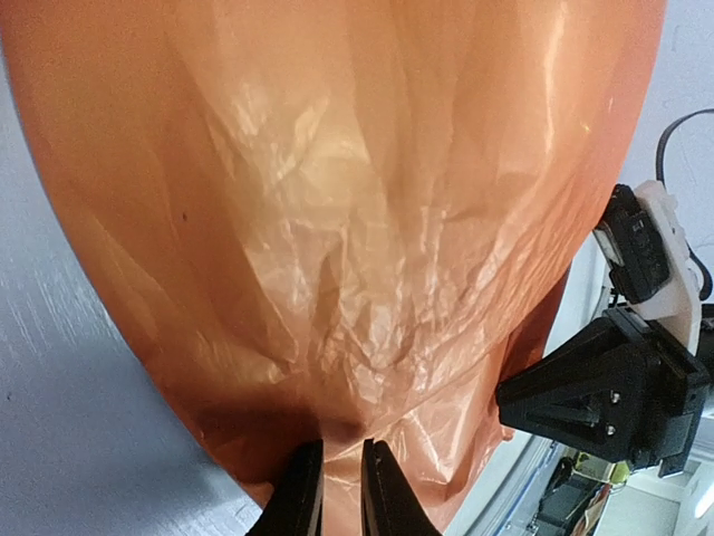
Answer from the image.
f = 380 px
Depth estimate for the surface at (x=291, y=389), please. About 0.090 m
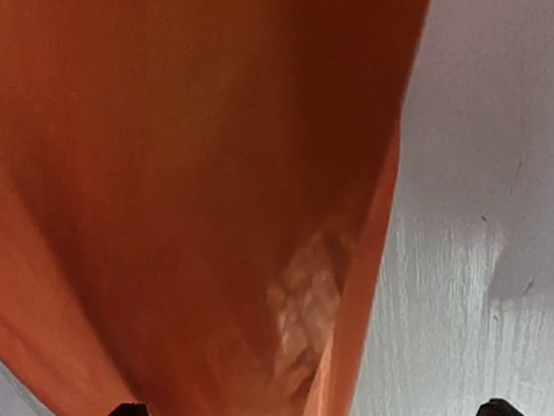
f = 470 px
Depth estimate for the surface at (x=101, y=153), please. About 0.137 m
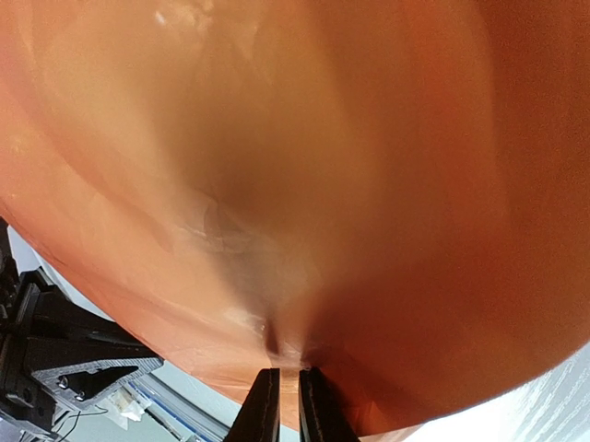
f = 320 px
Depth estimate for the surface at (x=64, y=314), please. About 0.153 m
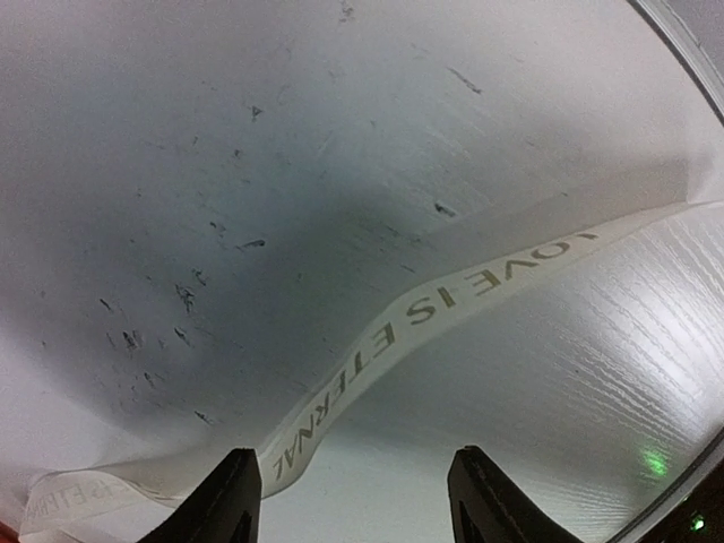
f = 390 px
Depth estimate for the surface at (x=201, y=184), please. About 0.086 m
